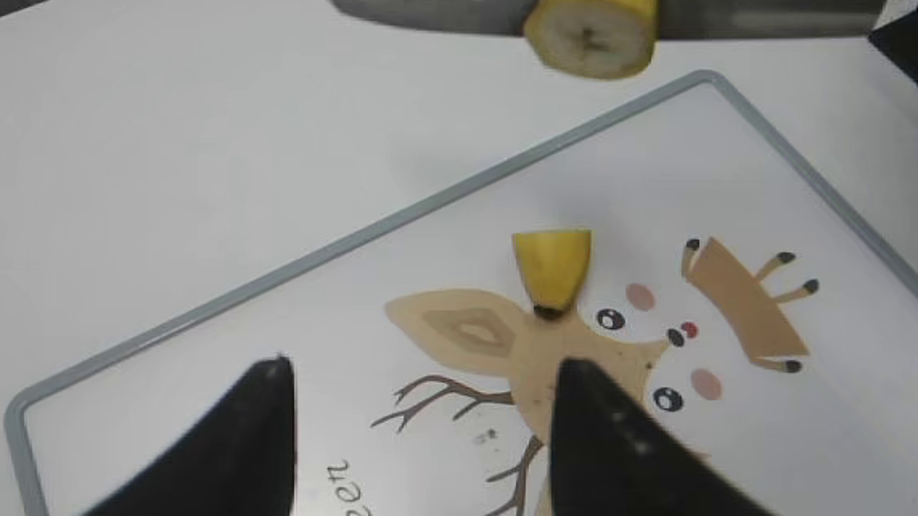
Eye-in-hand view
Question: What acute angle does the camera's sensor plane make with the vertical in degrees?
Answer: 62°.

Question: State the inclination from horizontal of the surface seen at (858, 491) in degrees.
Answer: 1°.

